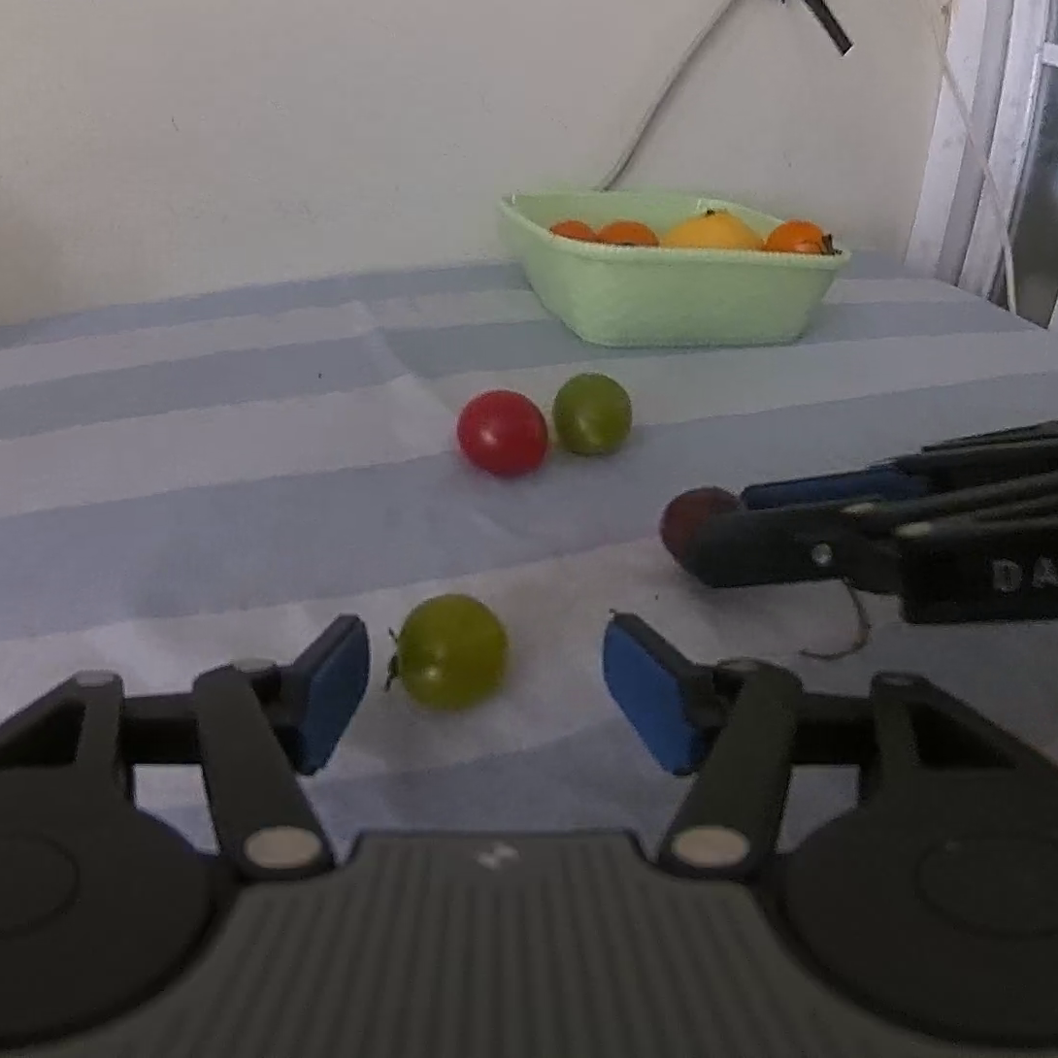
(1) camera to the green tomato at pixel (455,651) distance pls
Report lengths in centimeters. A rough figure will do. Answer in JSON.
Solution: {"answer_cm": 16}
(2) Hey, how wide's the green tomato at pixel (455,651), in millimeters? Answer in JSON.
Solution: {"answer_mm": 26}
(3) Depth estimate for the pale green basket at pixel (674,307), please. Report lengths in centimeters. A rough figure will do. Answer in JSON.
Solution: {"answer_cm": 33}
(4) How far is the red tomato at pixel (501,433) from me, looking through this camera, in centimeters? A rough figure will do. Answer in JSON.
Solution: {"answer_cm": 24}
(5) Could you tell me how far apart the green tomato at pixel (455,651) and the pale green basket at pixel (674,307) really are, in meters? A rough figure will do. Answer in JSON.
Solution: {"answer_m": 0.23}
